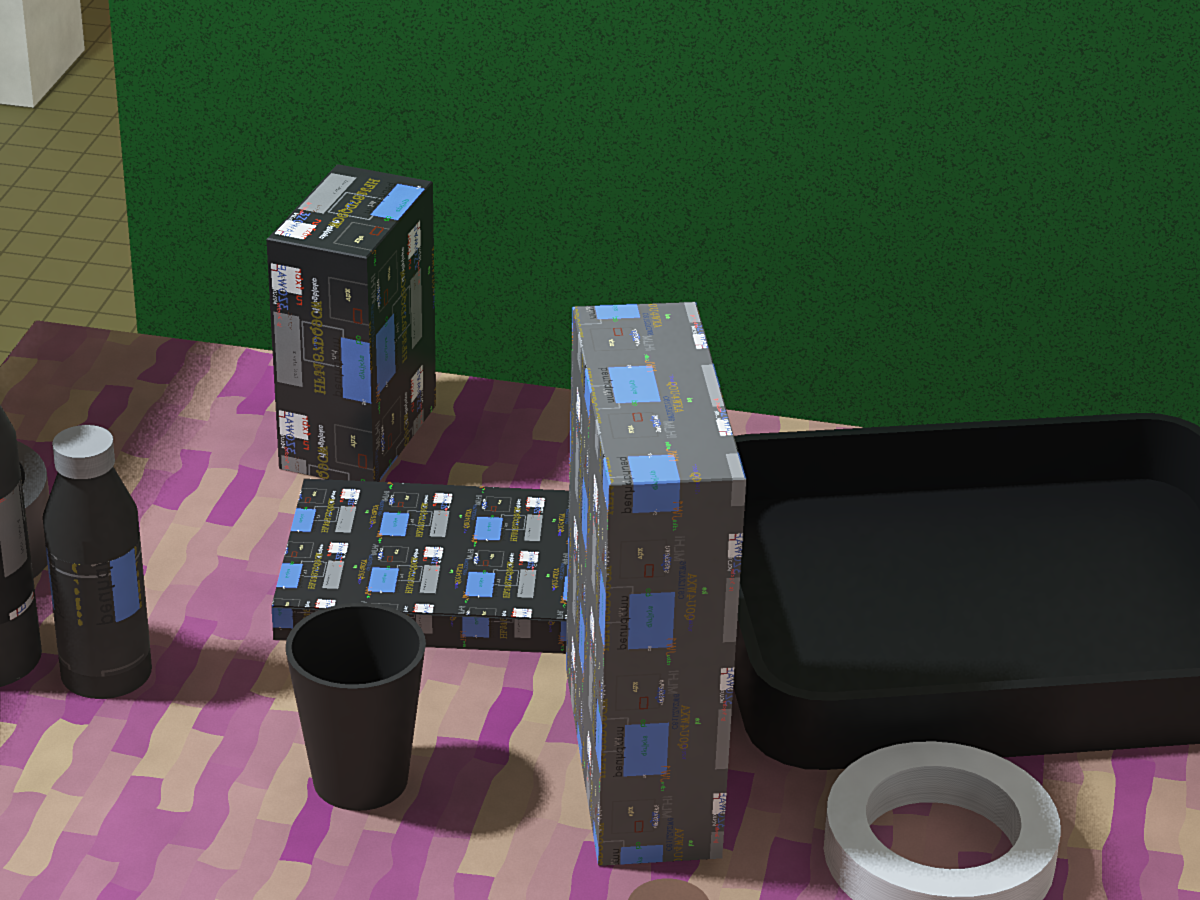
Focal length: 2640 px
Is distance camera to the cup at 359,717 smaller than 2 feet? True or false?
False.
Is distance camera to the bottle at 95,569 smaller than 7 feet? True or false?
True.
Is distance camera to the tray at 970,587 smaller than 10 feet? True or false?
True.
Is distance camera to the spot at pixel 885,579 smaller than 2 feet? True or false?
False.
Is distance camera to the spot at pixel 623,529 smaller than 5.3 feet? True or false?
True.
